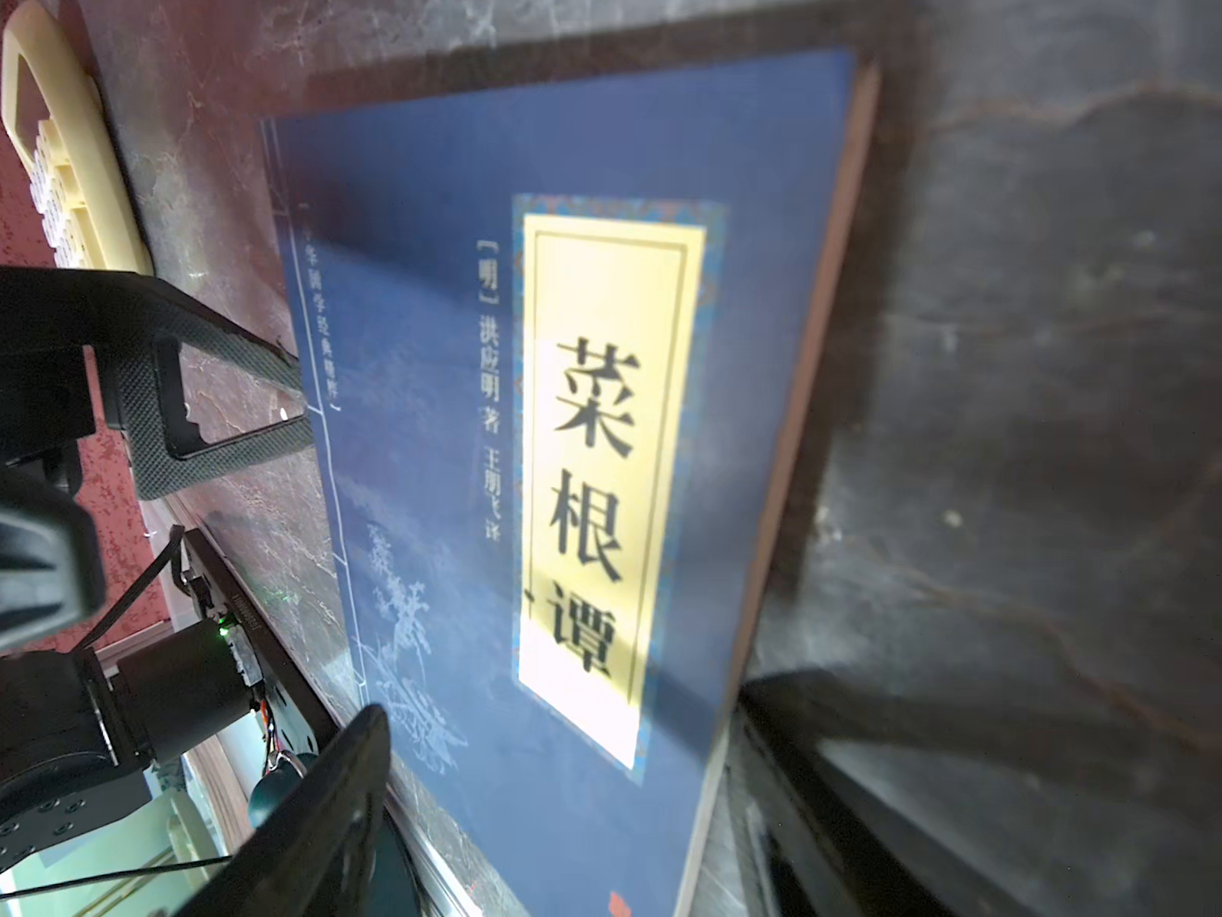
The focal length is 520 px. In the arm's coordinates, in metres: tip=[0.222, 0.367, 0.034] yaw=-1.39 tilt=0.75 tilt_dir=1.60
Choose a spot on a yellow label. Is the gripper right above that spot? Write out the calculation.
Yellow label: at (609, 272)
Spot straight below the gripper: (595, 702)
Offset right in the picture ≈ 0.001 m
Offset up in the picture ≈ 0.077 m
Picture right, in the arm's axes = (cos(yaw), sin(yaw)) = (cos(-1.39), sin(-1.39)) = (0.180, -0.984)
Picture up, in the arm's axes = (-sin(yaw), cos(yaw)) = (0.984, 0.180)
Move = offset right · picture right + offset up · picture up = 0.001 · (0.180, -0.984) + 0.077 · (0.984, 0.180) = (0.076, 0.013) m
New position = tip + move = (0.222, 0.367) + (0.076, 0.013) = (0.298, 0.380) m
Distance to move = √(0.076² + 0.013²) = 0.077 m
Lined up (within 0.02 m)? 0.077 ≥ 0.02, so no
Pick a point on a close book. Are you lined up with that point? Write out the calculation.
Close book: at (563, 256)
Spot straight below the gripper: (595, 702)
Offset right in the picture ≈ -0.008 m
Offset up in the picture ≈ 0.079 m
Picture right, in the arm's axes = (cos(yaw), sin(yaw)) = (cos(-1.39), sin(-1.39)) = (0.180, -0.984)
Picture up, in the arm's axes = (-sin(yaw), cos(yaw)) = (0.984, 0.180)
Move = offset right · picture right + offset up · picture up = -0.008 · (0.180, -0.984) + 0.079 · (0.984, 0.180) = (0.076, 0.022) m
New position = tip + move = (0.222, 0.367) + (0.076, 0.022) = (0.298, 0.389) m
Distance to move = √(0.076² + 0.022²) = 0.079 m
Lined up (within 0.02 m)? 0.079 ≥ 0.02, so no
